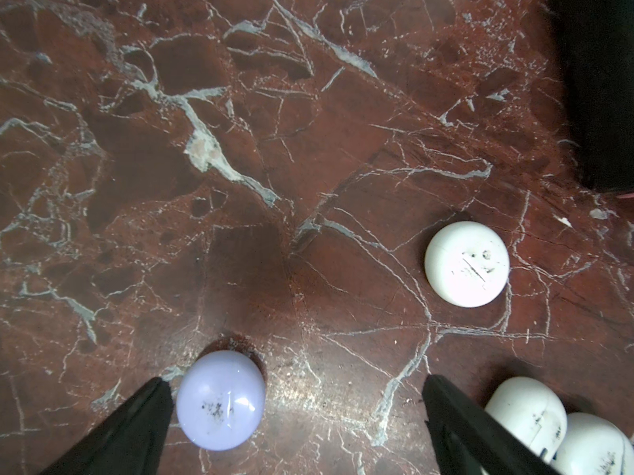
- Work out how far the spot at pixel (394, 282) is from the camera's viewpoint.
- 18.0 centimeters.
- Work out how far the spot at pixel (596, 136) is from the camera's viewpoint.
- 18.5 centimeters.
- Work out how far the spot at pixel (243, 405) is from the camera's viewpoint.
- 14.3 centimeters.
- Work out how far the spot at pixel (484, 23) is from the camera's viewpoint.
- 19.6 centimeters.
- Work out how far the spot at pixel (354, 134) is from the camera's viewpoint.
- 17.9 centimeters.
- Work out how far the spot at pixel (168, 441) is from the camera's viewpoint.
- 15.5 centimeters.
